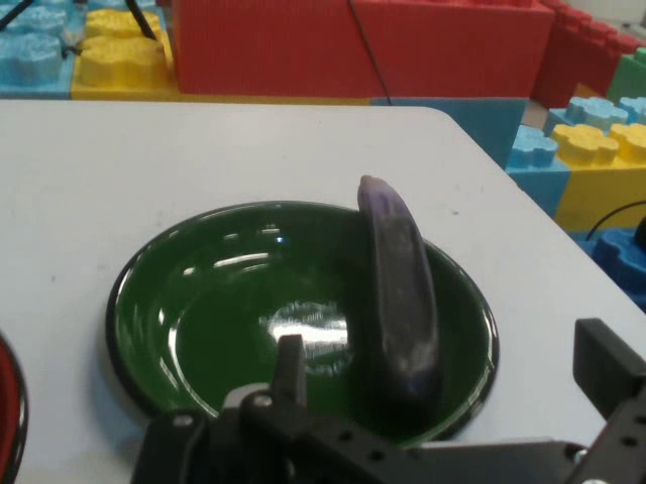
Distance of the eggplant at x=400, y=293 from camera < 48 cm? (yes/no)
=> Yes
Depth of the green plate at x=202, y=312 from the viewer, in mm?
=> 377 mm
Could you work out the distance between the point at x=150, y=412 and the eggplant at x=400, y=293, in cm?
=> 15.1 cm
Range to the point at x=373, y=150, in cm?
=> 61.5 cm
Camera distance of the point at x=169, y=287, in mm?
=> 375 mm
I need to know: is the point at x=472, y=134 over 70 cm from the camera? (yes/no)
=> Yes
